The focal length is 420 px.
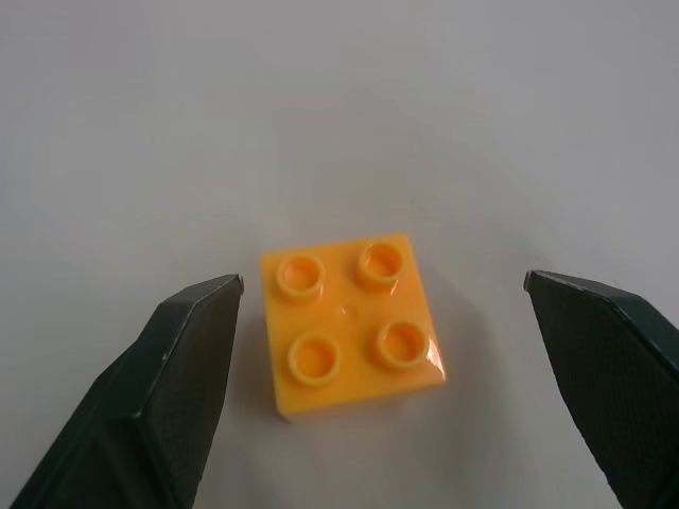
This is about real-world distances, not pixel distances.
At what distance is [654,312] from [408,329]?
4.2cm

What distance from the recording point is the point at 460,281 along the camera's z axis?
109 mm

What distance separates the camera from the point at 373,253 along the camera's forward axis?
9.3 centimetres

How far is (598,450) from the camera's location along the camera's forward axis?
0.07 meters

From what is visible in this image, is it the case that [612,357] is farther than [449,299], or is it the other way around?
[449,299]

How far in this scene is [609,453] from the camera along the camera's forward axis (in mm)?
68

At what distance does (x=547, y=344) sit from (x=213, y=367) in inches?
2.68

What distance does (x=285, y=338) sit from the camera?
3.32 inches

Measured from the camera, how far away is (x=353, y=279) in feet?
0.29

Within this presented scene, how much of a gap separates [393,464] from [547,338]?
0.143 ft

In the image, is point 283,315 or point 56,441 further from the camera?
point 283,315

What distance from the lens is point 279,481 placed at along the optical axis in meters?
0.09

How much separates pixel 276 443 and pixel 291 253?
0.04 m

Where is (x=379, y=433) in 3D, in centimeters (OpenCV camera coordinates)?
(0.9, 4.1, 9.5)

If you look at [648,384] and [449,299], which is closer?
[648,384]

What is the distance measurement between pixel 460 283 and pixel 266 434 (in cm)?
6.0

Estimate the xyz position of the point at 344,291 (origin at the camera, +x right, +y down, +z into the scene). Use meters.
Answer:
(0.001, 0.007, 0.089)

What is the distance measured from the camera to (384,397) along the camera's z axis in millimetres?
81

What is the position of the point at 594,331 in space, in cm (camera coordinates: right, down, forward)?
(4.5, 1.3, 7.3)

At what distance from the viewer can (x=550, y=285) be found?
0.09 meters

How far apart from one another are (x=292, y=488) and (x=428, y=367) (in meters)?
0.04
